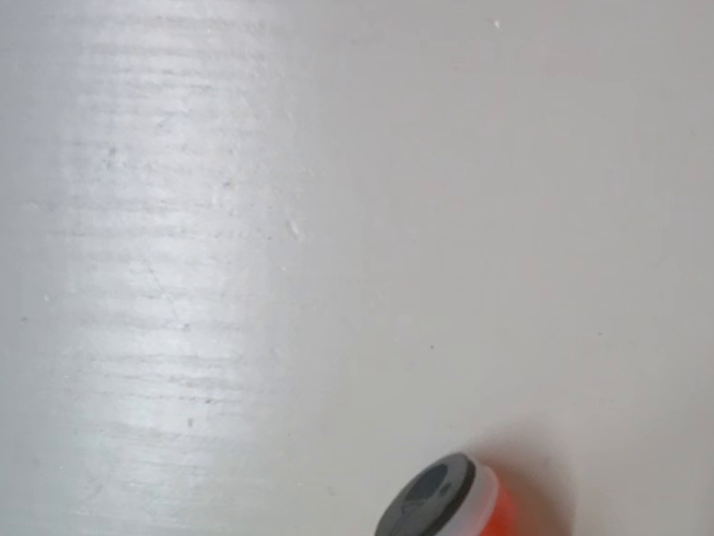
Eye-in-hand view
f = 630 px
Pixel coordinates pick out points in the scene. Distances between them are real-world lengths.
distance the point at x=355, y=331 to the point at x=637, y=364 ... 2.3 inches
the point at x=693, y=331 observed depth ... 4.4 inches
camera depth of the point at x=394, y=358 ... 5.0 inches
